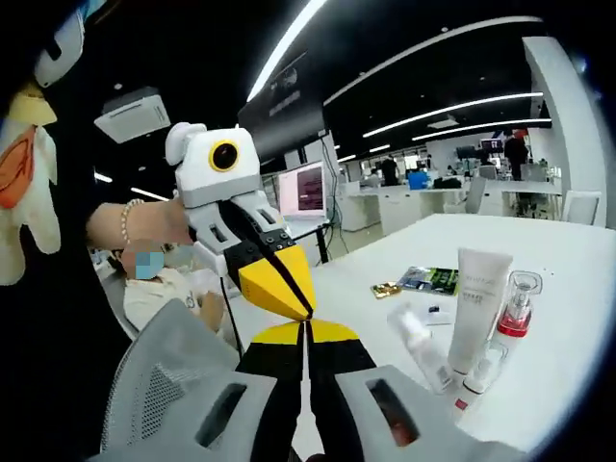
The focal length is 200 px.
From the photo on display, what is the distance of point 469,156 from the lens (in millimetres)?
3613

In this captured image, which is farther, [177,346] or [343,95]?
[343,95]

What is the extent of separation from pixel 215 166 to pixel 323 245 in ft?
2.79

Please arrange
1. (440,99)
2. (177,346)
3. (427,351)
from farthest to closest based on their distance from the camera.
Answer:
(440,99), (427,351), (177,346)

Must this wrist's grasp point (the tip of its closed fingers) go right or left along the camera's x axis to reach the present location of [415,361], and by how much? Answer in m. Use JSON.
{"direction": "right", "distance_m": 0.153}

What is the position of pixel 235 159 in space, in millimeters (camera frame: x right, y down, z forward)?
(-59, -62, 160)

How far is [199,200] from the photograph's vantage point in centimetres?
15.8

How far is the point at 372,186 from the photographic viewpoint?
4.16 meters

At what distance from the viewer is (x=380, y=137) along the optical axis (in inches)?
192.13

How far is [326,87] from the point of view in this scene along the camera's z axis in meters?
2.75

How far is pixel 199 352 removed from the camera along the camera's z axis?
0.776 ft

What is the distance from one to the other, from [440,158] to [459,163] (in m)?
0.62

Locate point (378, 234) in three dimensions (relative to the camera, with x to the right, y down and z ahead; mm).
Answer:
(1308, 41, 3454)

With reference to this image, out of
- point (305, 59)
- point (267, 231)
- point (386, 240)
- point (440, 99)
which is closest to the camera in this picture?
point (267, 231)

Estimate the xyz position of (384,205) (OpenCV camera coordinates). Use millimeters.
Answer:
(1215, -406, 2935)

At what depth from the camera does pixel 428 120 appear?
404.9 cm

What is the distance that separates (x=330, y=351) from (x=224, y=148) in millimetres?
159

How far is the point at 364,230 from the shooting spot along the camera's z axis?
3.87 meters

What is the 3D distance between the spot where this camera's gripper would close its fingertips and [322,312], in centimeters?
32.9

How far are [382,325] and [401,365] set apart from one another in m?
0.11

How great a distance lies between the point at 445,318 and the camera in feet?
0.94

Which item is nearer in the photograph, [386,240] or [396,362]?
[396,362]

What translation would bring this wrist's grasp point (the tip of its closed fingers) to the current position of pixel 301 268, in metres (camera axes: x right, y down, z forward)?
(-0.013, -0.031, 0.011)

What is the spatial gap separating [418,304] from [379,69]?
330.7 centimetres

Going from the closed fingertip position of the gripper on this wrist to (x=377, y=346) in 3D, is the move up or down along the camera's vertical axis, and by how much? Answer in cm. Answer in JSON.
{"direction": "down", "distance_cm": 13.5}

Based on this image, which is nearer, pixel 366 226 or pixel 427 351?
pixel 427 351

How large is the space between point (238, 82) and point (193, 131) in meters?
2.91
